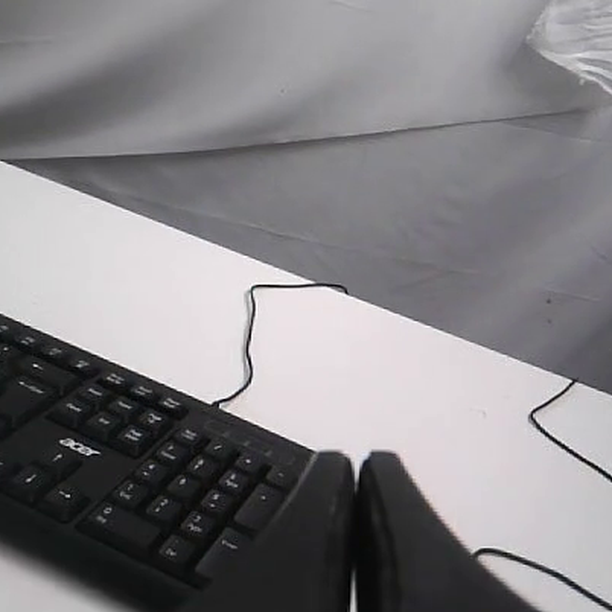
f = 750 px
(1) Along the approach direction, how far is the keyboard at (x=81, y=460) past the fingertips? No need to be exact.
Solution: 0.24 metres.
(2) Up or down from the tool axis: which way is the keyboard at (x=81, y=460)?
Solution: Down.
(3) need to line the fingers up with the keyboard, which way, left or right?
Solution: Left.
